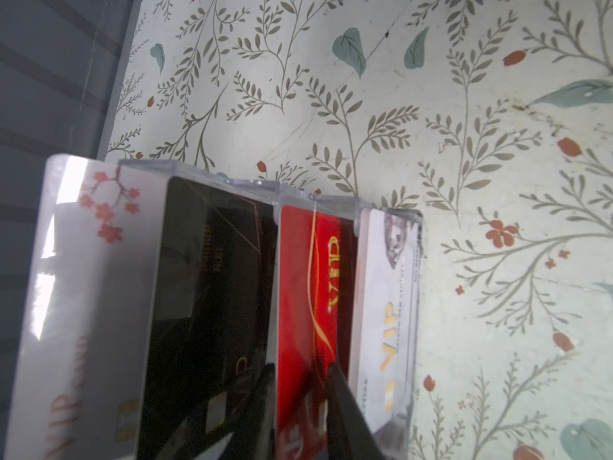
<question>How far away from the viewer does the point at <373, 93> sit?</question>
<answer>15.8 cm, roughly.</answer>
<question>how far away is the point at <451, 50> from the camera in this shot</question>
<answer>Somewhere near 14.7 cm.</answer>
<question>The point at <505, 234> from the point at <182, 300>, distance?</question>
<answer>Estimated: 14.9 cm.</answer>
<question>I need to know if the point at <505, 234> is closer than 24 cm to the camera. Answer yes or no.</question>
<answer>yes</answer>
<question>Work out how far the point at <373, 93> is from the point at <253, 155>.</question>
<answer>Roughly 8.6 cm in a straight line.</answer>
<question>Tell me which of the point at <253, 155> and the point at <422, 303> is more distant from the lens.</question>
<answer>I'd go with the point at <253, 155>.</answer>
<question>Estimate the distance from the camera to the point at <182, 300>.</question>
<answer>About 8.2 cm.</answer>
